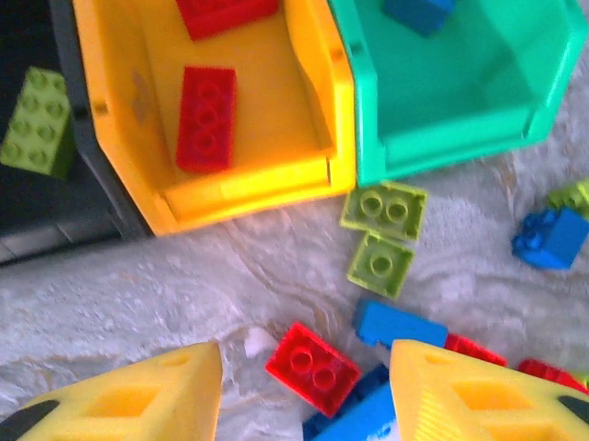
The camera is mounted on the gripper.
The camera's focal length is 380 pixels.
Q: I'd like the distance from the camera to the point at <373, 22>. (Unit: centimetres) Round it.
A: 26
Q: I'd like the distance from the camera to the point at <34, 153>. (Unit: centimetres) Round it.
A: 23
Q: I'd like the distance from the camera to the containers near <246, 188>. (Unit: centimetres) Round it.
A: 21
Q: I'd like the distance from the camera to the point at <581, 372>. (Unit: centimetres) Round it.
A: 24
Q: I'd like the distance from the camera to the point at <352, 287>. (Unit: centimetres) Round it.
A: 24
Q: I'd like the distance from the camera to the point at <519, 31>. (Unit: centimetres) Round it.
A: 21
